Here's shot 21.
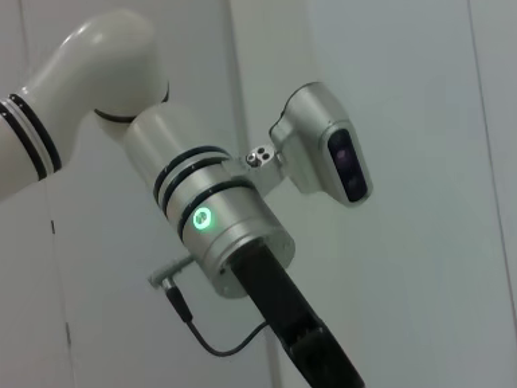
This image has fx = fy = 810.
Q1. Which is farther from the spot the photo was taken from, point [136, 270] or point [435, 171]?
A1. point [136, 270]

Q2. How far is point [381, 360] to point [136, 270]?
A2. 61.7 cm

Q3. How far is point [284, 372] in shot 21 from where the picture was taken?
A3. 152.2 cm

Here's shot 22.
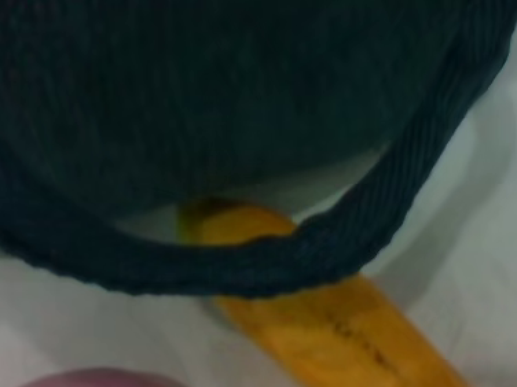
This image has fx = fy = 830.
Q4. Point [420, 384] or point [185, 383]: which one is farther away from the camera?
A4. point [185, 383]

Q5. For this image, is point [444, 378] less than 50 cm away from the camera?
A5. yes

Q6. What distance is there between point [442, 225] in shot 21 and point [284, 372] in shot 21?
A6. 74.4 cm

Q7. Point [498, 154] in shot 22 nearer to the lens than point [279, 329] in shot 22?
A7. no

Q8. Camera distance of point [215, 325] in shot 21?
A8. 153.2 cm

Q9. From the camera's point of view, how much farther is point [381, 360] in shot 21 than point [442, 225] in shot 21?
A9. 17.8 cm

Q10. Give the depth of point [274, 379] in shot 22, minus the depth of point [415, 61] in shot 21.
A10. -61.9 cm

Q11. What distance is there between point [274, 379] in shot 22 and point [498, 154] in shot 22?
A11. 10.4 cm

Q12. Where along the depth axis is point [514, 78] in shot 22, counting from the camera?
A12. 28.7 cm

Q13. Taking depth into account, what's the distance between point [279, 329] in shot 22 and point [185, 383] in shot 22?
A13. 4.0 cm

